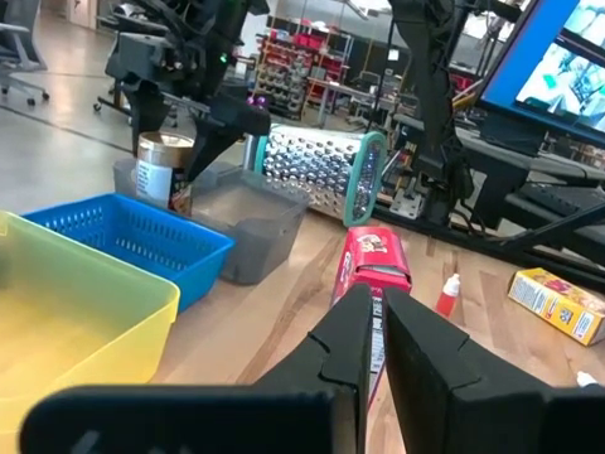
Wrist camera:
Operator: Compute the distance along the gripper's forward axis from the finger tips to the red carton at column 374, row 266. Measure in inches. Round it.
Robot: Still 6 in.
